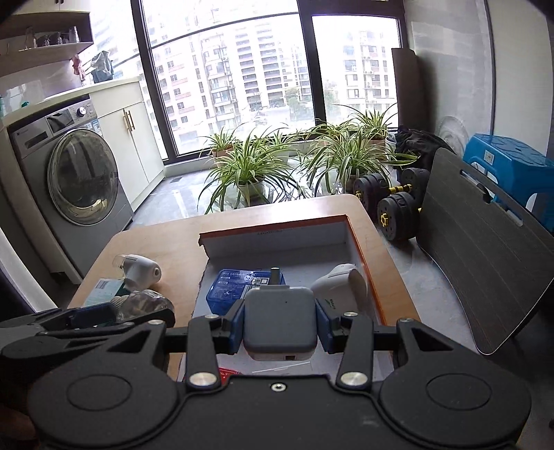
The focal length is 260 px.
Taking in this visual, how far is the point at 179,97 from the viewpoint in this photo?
158.6 centimetres

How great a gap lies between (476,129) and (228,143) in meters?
1.453

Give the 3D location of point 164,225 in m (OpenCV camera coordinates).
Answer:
(-0.247, -0.038, 0.519)

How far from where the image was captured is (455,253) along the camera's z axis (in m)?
0.641

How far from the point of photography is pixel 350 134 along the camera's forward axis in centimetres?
135.2

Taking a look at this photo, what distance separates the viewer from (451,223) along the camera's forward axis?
2.145 ft

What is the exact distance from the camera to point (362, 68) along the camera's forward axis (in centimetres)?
142.1

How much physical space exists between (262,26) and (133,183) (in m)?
1.350

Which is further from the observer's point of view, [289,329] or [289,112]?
[289,112]

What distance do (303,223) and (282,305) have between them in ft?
0.822

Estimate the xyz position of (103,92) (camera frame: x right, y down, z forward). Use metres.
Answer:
(-1.006, -0.863, 1.037)

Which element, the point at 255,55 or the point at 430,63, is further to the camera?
the point at 255,55

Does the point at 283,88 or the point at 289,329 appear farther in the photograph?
the point at 283,88

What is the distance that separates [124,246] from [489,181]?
2.862 feet

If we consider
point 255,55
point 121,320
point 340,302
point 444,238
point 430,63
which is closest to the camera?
point 121,320

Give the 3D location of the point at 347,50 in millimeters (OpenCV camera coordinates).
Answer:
(464, -1311, 1351)

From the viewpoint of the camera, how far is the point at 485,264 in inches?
19.93

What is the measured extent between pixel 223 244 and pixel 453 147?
1356 mm

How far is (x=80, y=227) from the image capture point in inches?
36.60

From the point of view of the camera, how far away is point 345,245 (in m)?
0.366

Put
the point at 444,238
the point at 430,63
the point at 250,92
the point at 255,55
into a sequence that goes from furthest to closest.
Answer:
the point at 250,92, the point at 255,55, the point at 430,63, the point at 444,238

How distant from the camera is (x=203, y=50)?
1.370 meters

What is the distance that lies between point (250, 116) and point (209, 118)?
30.2 centimetres
